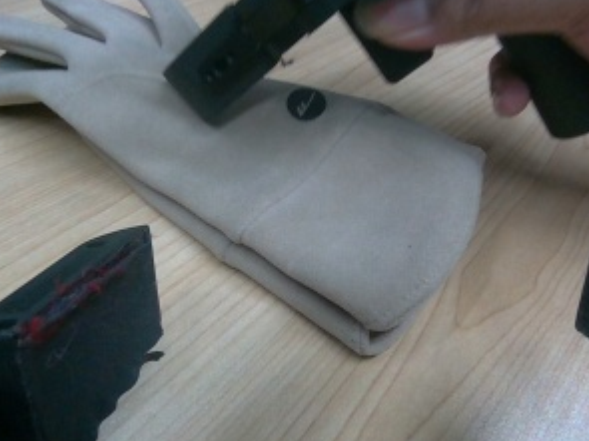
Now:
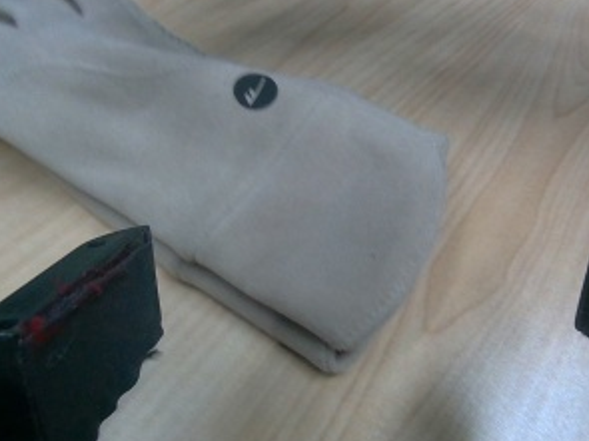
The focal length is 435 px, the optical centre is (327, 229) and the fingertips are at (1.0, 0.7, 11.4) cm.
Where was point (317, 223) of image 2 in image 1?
[356, 217]
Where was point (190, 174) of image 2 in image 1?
[244, 170]
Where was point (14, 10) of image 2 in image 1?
[107, 29]
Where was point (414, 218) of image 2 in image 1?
[449, 214]
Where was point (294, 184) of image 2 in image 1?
[338, 181]
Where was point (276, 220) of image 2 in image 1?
[319, 211]
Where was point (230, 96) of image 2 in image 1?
[284, 108]
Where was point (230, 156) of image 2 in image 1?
[281, 156]
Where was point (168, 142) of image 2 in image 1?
[226, 143]
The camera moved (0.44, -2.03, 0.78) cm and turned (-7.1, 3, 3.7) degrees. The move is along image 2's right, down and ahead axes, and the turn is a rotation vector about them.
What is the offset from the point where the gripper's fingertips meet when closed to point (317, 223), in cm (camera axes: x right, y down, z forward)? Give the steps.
Match in image 1: (356, 217)
Lens distortion: small
Without the rotation = (356, 217) rotated by (7.1, -3, -3.7) degrees = (331, 162)
Parallax in y = 162 - 223 = -61 px
Pixels from centre = 162 - 229 = -67 px
Depth = (focal length · move down - pixels from centre · move ahead) / parallax = (435 · (-2.03) - (-67) · 0.78) / (-61) = (-883.05 - (-52.26)) / (-61) = -830.79 / (-61) = 13.6 cm
Right of the camera = (x - centre x) · depth / focal length = (317 - 327) · 13.6 / 435 = -0.3 cm
Down from the camera = (y - centre y) · depth / focal length = (223 - 229) · 13.6 / 435 = -0.2 cm
Offset = (right, down, depth) - fingertips = (-0.3, -0.2, 13.6) - (1.0, 0.7, 11.4) = (-1.3, -0.9, 2.2) cm
Between the fingers? no
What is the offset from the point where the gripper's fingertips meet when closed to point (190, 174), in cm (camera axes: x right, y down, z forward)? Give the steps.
Match in image 1: (244, 170)
Lens distortion: small
Without the rotation = (244, 170) rotated by (7.1, -3, -3.7) degrees = (212, 119)
Parallax in y = 119 - 174 = -55 px
Pixels from centre = 119 - 229 = -110 px
Depth = (focal length · move down - pixels from centre · move ahead) / parallax = (435 · (-2.03) - (-110) · 0.78) / (-55) = (-883.05 - (-85.8)) / (-55) = -797.25 / (-55) = 14.5 cm
Right of the camera = (x - centre x) · depth / focal length = (190 - 327) · 14.5 / 435 = -4.6 cm
Down from the camera = (y - centre y) · depth / focal length = (174 - 229) · 14.5 / 435 = -1.8 cm
Offset = (right, down, depth) - fingertips = (-4.6, -1.8, 14.5) - (1.0, 0.7, 11.4) = (-5.6, -2.5, 3.1) cm
Between the fingers? no
